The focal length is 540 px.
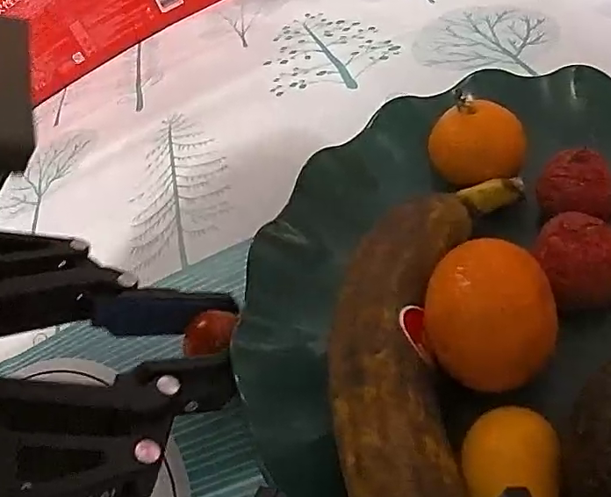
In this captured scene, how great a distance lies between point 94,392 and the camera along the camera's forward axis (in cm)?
14.4

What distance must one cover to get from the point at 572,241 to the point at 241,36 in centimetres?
33.2

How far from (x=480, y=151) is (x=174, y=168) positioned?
7.26 inches

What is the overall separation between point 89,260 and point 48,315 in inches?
1.15

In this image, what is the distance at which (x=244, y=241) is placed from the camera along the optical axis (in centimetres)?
25.2

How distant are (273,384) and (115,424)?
54 millimetres

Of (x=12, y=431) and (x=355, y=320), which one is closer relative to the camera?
(x=12, y=431)

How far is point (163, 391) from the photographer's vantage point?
0.513 ft

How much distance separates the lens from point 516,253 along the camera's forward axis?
149mm

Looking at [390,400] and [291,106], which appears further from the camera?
[291,106]

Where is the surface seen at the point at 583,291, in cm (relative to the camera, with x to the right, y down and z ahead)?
(8.7, 1.1, 15.3)

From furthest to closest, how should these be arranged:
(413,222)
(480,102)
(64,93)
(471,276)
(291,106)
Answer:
(64,93)
(291,106)
(480,102)
(413,222)
(471,276)

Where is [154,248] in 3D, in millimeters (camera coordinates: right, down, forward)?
(-79, -2, 272)

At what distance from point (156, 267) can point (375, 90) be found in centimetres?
15.4

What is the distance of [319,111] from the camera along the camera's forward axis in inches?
11.89

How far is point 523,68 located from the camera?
278 mm

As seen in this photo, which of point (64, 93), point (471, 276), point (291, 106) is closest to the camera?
point (471, 276)

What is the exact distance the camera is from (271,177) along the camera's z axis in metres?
0.276

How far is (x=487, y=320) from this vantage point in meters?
0.138

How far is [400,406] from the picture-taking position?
0.134 m

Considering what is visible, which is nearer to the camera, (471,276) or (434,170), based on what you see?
(471,276)

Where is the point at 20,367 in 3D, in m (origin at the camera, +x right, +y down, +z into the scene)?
(-0.156, 0.055, 0.256)

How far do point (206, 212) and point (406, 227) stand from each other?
0.419 ft
